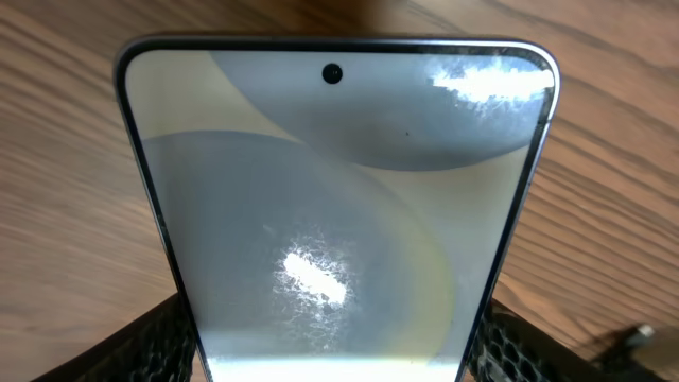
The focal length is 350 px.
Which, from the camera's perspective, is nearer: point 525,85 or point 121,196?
point 525,85

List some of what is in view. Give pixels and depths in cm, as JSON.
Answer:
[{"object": "phone", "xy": [340, 191], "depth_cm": 6.8}]

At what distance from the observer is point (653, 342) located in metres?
0.256

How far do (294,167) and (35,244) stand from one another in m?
0.168

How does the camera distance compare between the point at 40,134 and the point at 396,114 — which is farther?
the point at 40,134

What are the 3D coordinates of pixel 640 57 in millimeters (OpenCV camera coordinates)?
(109, -49, 124)

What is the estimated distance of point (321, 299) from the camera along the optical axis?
0.082 metres

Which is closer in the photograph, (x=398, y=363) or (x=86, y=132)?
(x=398, y=363)

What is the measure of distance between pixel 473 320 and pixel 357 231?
0.129 ft

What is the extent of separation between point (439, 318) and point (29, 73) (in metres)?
0.150

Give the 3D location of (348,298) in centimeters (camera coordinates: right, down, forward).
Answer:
(0.2, 2.5, 8.2)

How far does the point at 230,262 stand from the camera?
77 millimetres

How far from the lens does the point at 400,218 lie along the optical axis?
0.233ft

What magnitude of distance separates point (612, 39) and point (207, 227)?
14.5 centimetres

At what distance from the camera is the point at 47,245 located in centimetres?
16.2

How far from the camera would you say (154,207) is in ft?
0.234

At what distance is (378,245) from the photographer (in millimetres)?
75

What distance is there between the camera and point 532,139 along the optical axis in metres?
0.062
